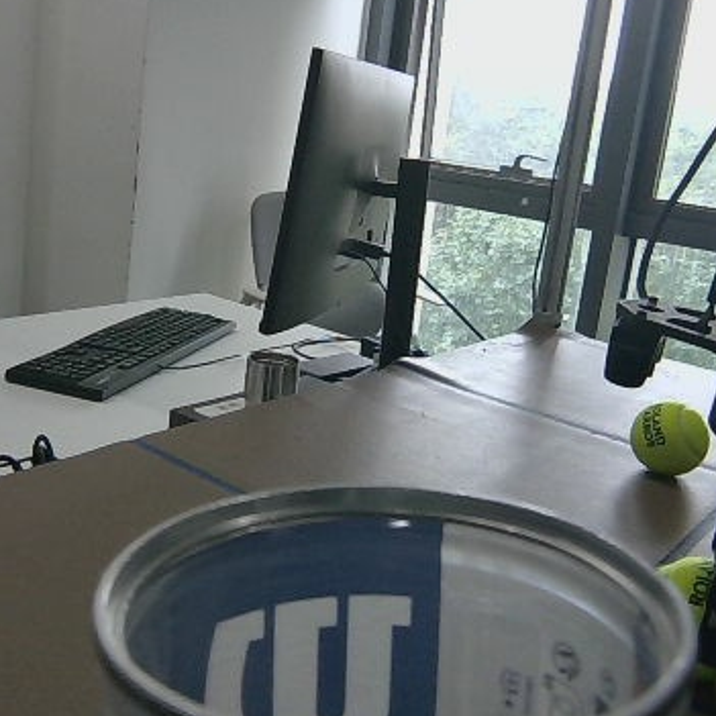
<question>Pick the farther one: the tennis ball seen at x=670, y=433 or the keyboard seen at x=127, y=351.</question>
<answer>The keyboard</answer>
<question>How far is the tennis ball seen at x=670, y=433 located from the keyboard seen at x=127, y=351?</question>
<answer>77.5 cm</answer>
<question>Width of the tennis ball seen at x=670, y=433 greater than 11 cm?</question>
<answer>No</answer>
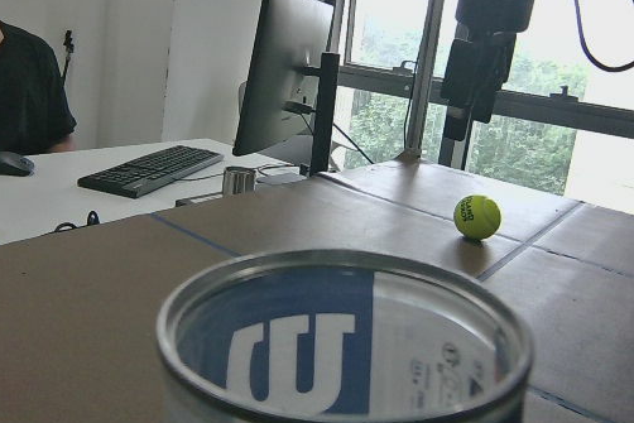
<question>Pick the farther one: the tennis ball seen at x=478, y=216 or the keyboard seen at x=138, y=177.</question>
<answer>The keyboard</answer>
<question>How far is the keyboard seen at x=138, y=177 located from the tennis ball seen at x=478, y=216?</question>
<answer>74.1 cm</answer>
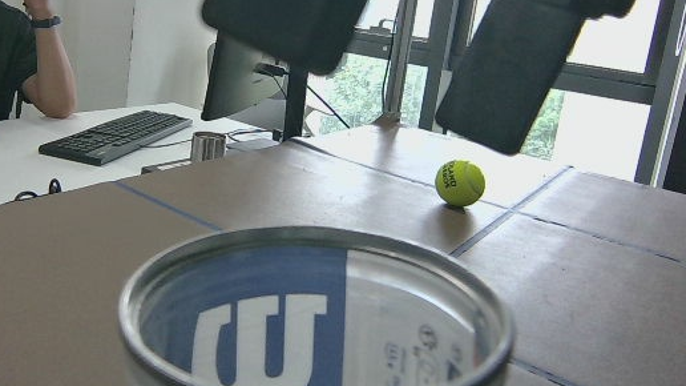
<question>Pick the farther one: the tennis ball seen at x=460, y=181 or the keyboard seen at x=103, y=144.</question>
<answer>The keyboard</answer>
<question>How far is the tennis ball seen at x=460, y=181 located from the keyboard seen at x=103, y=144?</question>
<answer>74.4 cm</answer>
